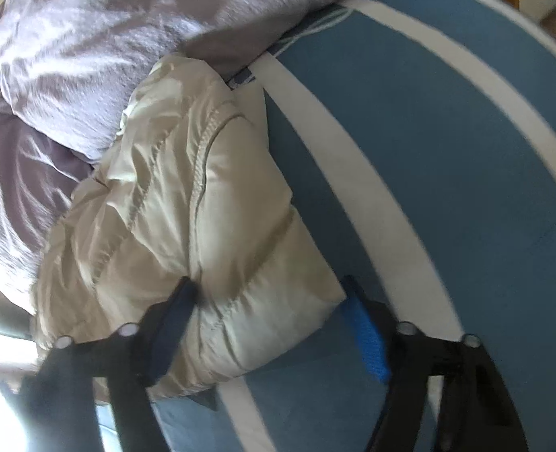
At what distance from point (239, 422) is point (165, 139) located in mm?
204

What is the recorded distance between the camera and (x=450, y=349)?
0.06m

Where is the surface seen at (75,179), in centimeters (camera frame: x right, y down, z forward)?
(-30.5, -6.8, 27.4)

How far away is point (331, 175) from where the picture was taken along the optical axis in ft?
0.48

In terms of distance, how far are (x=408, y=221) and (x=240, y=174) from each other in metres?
0.09

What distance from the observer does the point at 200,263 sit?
0.394 ft

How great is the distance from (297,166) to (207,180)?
0.07 metres

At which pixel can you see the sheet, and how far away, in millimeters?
[450, 166], 110 millimeters

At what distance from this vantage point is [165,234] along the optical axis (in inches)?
5.44

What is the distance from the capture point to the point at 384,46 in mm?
146

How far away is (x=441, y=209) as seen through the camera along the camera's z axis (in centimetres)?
10.9

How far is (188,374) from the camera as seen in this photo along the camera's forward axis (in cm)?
12.1

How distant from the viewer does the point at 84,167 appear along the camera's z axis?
27.8cm

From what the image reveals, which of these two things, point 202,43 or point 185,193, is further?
point 202,43

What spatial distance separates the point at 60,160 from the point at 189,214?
0.30 meters

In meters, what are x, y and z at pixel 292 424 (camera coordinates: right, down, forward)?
(0.010, 0.123, 0.117)

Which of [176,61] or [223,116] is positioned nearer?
[223,116]

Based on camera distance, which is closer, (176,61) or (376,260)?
(376,260)
